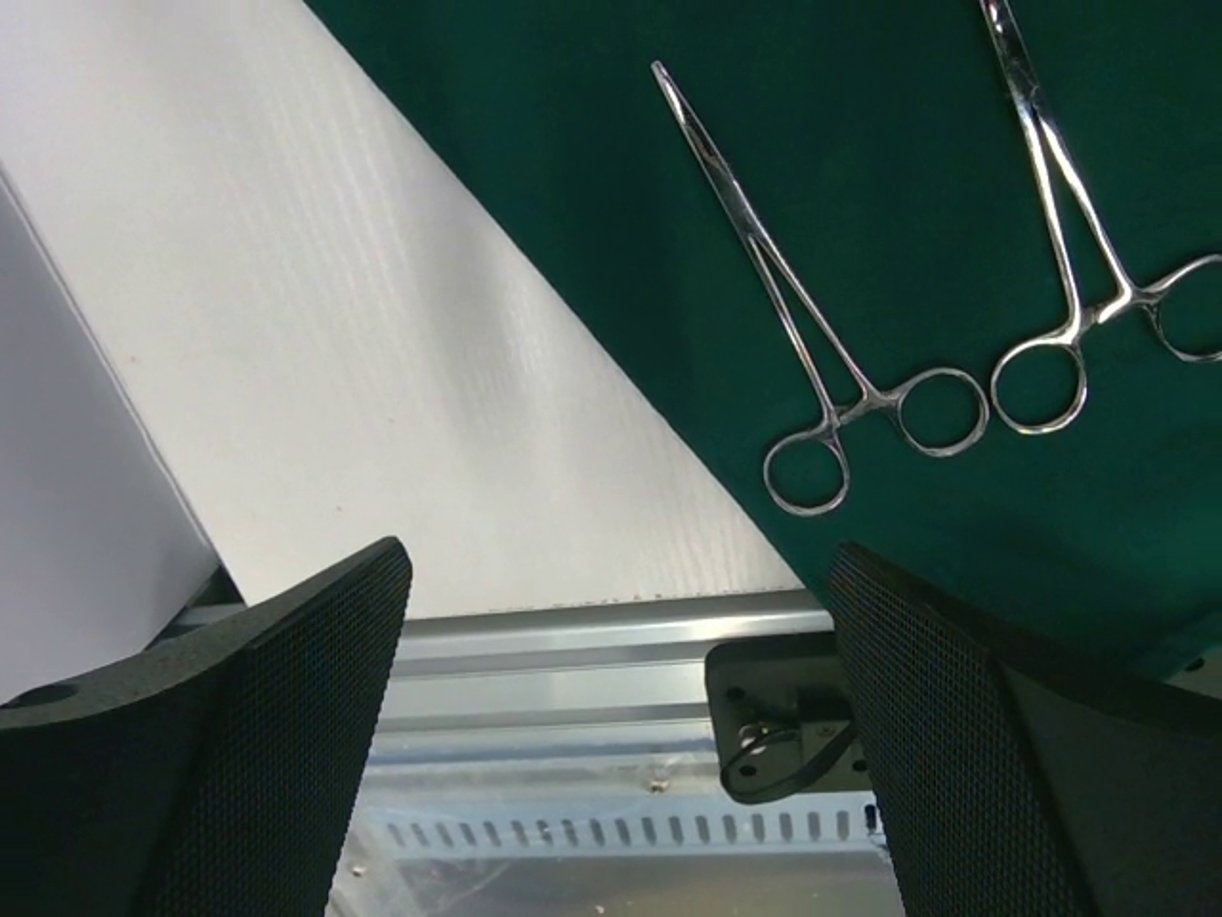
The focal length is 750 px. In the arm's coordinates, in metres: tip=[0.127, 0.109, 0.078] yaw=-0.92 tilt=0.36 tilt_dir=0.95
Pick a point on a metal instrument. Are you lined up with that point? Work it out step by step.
Metal instrument: at (766, 256)
Spot straight below the gripper: (649, 412)
Offset right in the picture ≈ 0.028 m
Offset up in the picture ≈ 0.045 m
Picture right, in the arm's axes = (cos(yaw), sin(yaw)) = (cos(-0.92), sin(-0.92)) = (0.606, -0.796)
Picture up, in the arm's axes = (-sin(yaw), cos(yaw)) = (0.796, 0.606)
Move = offset right · picture right + offset up · picture up = 0.028 · (0.606, -0.796) + 0.045 · (0.796, 0.606) = (0.053, 0.005) m
New position = tip + move = (0.127, 0.109) + (0.053, 0.005) = (0.180, 0.114) m
Length of the move = √(0.053² + 0.005²) = 0.053 m
Lined up (within 0.02 m)? 0.053 ≥ 0.02, so no
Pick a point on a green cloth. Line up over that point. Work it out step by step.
Green cloth: at (863, 123)
Spot straight below the gripper: (649, 412)
Offset right in the picture ≈ 0.047 m
Offset up in the picture ≈ 0.076 m
Picture right, in the arm's axes = (cos(yaw), sin(yaw)) = (cos(-0.92), sin(-0.92)) = (0.606, -0.796)
Picture up, in the arm's axes = (-sin(yaw), cos(yaw)) = (0.796, 0.606)
Move = offset right · picture right + offset up · picture up = 0.047 · (0.606, -0.796) + 0.076 · (0.796, 0.606) = (0.089, 0.009) m
New position = tip + move = (0.127, 0.109) + (0.089, 0.009) = (0.216, 0.118) m
Length of the move = √(0.089² + 0.009²) = 0.089 m
Lined up already (within 0.02 m)? 0.089 ≥ 0.02, so no
